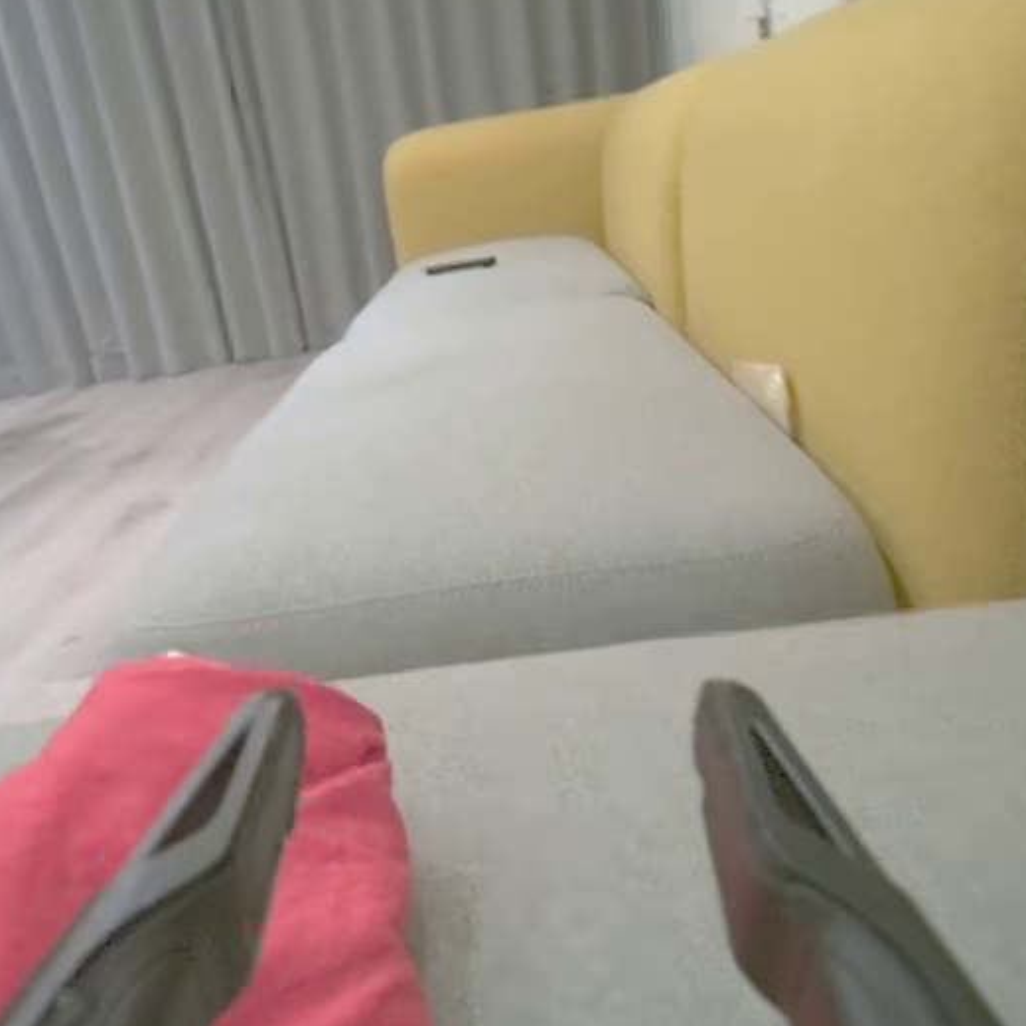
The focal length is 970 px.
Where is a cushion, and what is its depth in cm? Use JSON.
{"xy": [513, 488], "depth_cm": 72.0}
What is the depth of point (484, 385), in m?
1.008
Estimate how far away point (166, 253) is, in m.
3.611
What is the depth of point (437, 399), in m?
0.967
